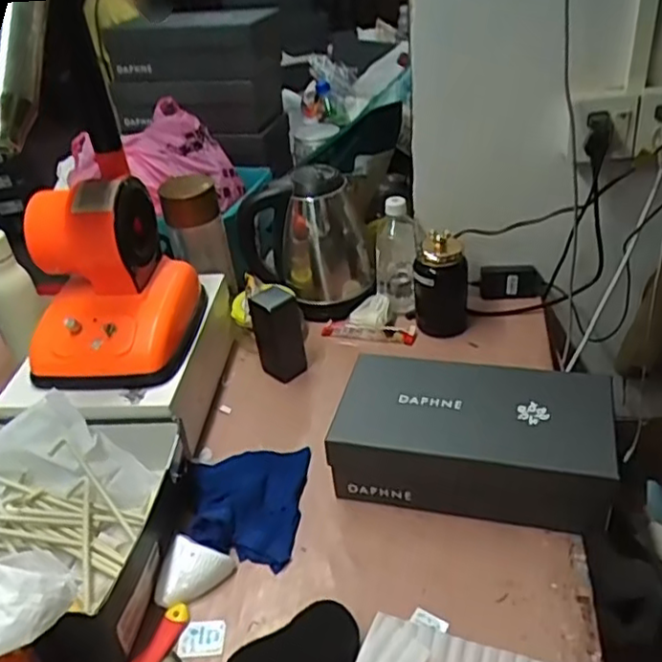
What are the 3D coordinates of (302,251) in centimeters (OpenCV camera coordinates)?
(-4.4, -12.4, 104.1)

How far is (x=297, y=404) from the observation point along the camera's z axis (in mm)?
916

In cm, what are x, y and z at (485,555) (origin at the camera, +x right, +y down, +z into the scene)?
(16.4, 23.8, 71.1)

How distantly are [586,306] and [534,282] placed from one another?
95 millimetres

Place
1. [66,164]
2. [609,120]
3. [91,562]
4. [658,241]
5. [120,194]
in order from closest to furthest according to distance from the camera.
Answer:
[91,562]
[120,194]
[609,120]
[658,241]
[66,164]

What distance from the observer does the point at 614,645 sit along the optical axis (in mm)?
891

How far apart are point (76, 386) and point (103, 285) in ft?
0.416

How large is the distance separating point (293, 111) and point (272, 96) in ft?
0.876

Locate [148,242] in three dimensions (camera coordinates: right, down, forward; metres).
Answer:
(-0.231, -0.112, 0.850)

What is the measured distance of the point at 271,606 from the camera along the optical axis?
0.678 m

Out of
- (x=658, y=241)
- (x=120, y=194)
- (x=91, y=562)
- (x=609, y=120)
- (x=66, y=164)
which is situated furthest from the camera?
(x=66, y=164)

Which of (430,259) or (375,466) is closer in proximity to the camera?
(375,466)

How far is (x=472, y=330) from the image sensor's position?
1.015 metres

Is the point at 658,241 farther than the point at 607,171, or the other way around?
the point at 658,241

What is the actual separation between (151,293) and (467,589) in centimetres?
50.5

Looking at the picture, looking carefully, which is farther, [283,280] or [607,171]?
[283,280]

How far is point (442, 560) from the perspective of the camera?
2.331 ft

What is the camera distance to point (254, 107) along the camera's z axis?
3.889 ft

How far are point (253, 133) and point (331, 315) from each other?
41.4cm

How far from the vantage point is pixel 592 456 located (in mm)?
672

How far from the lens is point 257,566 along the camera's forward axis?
71.6 cm

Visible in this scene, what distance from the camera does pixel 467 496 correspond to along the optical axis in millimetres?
721

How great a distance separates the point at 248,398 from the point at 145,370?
0.177 m
